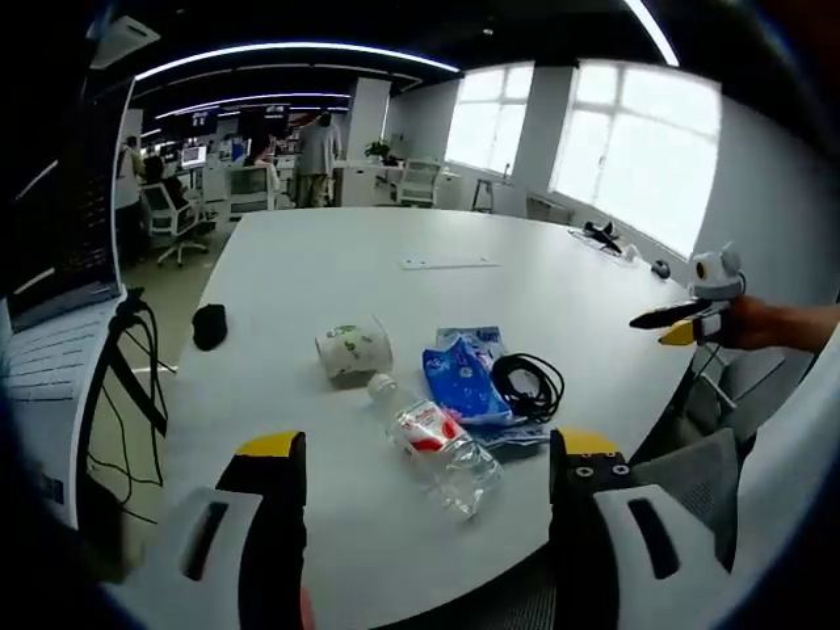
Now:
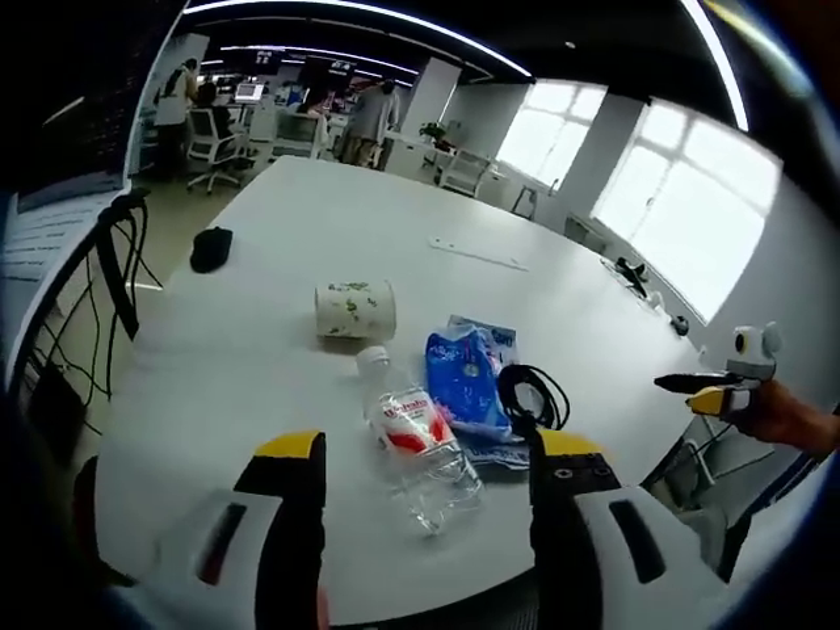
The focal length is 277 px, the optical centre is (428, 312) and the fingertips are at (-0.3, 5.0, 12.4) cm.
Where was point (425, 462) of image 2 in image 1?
[447, 457]
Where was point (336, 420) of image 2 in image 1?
[362, 443]
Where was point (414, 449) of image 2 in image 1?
[433, 449]
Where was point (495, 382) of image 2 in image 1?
[489, 376]
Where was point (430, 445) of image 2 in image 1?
[446, 442]
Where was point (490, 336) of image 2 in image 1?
[475, 338]
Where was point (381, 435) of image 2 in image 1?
[406, 445]
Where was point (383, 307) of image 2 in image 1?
[377, 341]
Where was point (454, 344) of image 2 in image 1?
[446, 354]
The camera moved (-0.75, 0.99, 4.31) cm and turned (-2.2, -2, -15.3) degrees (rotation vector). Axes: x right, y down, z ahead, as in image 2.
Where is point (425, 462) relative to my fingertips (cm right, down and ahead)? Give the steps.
Match in image 1: (447, 457)
Lens distortion: small
With the camera's turn undone = (447, 457) rotated by (2.2, 2, 15.3) degrees = (419, 445)
Parallax in y = 445 - 462 = -17 px
Pixels from centre = 445 - 312 = 133 px
Depth = (focal length · move down - pixels from centre · move ahead) / parallax = (277 · 0.99 - 133 · 4.31) / (-17) = (274.23 - 573.23) / (-17) = -299 / (-17) = 17.6 cm
Right of the camera ≈ -0.2 cm
Down from the camera ≈ 10.6 cm
From the fingertips = (right, down, depth) - fingertips = (-0.2, 10.6, 17.6) - (-0.3, 5.0, 12.4) = (0.1, 5.6, 5.2) cm
Would closing now pinch that exact spot? no
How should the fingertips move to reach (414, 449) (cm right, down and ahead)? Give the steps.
Match in image 1: (433, 449)
Lens distortion: too large to triangulate
Depth by eye ≈ 18.5 cm
Right of the camera ≈ -1.1 cm
Down from the camera ≈ 10.0 cm
From the fingertips = (right, down, depth) - fingertips = (-1.1, 10.0, 18.5) - (-0.3, 5.0, 12.4) = (-0.8, 5.0, 6.1) cm
Would closing now pinch that exact spot? no
